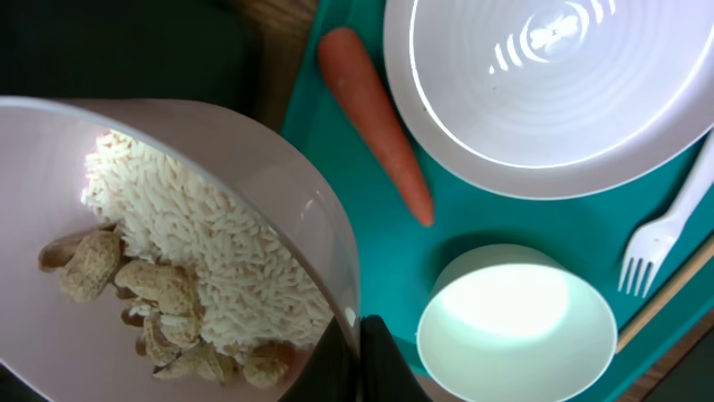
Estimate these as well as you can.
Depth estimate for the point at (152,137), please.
Around 69 mm.
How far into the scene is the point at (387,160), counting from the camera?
Around 226 mm.
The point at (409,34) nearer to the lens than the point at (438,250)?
Yes.
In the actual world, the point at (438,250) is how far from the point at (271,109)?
Around 156 mm.
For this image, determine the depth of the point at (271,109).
Around 251 mm.
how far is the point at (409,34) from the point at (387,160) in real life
Around 74 mm.
